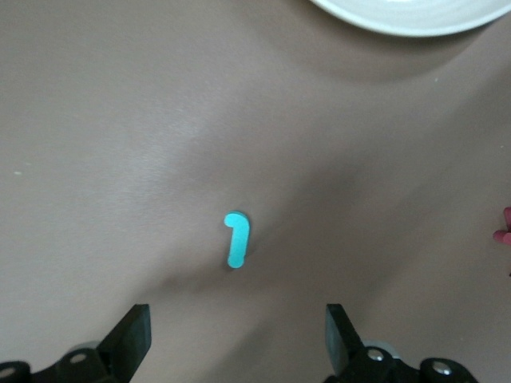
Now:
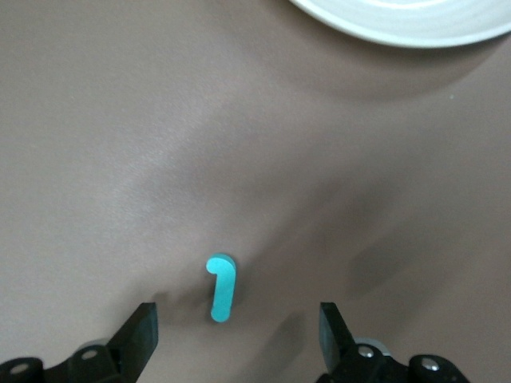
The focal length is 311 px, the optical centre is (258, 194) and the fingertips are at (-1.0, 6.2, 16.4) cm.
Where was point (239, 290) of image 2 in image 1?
[252, 244]
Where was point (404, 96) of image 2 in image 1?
[395, 78]
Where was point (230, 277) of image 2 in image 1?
[244, 230]
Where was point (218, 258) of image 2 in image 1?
[234, 214]
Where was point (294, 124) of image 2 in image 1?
[300, 100]
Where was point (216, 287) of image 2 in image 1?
[233, 238]
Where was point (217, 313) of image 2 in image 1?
[233, 261]
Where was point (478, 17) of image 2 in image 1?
[460, 10]
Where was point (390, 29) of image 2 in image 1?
[384, 19]
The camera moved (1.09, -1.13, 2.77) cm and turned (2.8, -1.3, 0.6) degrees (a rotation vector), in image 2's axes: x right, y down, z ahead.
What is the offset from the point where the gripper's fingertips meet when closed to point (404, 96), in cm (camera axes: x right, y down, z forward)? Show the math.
In image 1: (395, 78)
Lens distortion: small
With the camera's turn undone = (395, 78) rotated by (-2.8, 1.3, -0.6) degrees = (400, 92)
Disparity in x = 400 − 404 = -4 px, too small to triangulate
Estimated depth ≈ 16.3 cm
Right of the camera ≈ 7.8 cm
Down from the camera ≈ -5.2 cm
Offset = (right, down, depth) − fingertips = (7.8, -5.2, 16.3) − (-1.0, 6.2, 16.4) = (8.8, -11.4, -0.1) cm
If I closed now, would that point be between the fingertips? no
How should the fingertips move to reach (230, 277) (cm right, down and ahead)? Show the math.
In image 1: (244, 230)
Lens distortion: small
With the camera's turn undone = (244, 230) rotated by (-2.8, 1.3, -0.6) degrees = (251, 246)
Disparity in y = 246 − 277 = -31 px
Pixels from centre = 246 − 194 = 52 px
Depth = (focal length × move down − pixels from centre × move ahead) ÷ disparity = (311 × (-1.13) − 52 × 2.77) ÷ (-31) = (-351.43 − 144.04) ÷ (-31) = -495.47 ÷ (-31) = 16.0 cm
Right of the camera = (x − centre x) × depth ÷ focal length = (230 − 258) × 16.0 ÷ 311 = -1.4 cm
Down from the camera = (y − centre y) × depth ÷ focal length = (277 − 194) × 16.0 ÷ 311 = 4.3 cm
Offset = (right, down, depth) − fingertips = (-1.4, 4.3, 16.0) − (-1.0, 6.2, 16.4) = (-0.4, -1.9, -0.4) cm
If I closed now, would that point be between the fingertips? no
